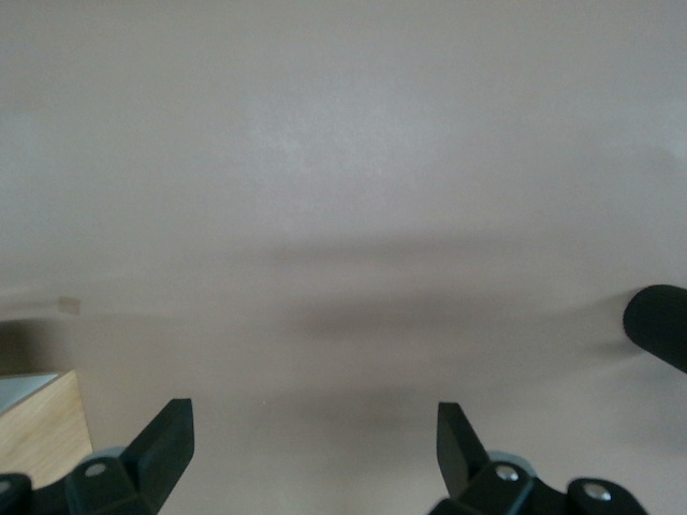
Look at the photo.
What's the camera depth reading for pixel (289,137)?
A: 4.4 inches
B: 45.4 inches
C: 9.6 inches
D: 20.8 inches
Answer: D
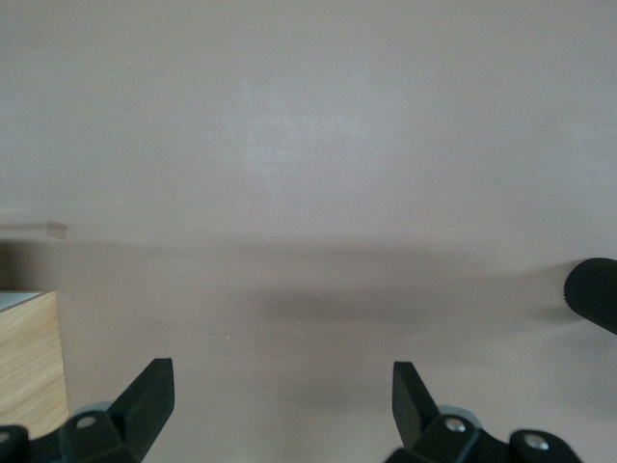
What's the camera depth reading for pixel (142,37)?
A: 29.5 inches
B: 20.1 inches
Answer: B
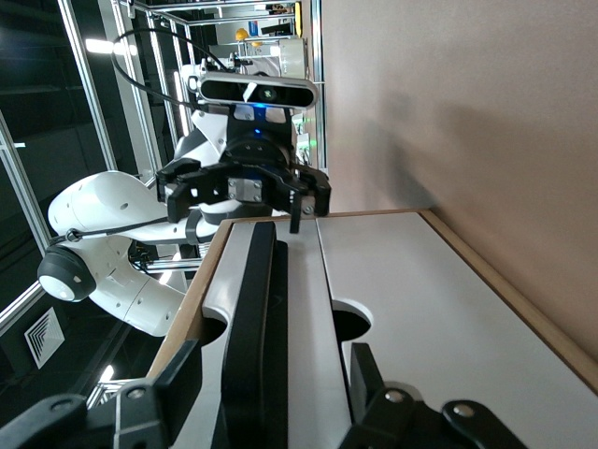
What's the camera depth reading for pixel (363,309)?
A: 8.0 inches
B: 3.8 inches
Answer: A
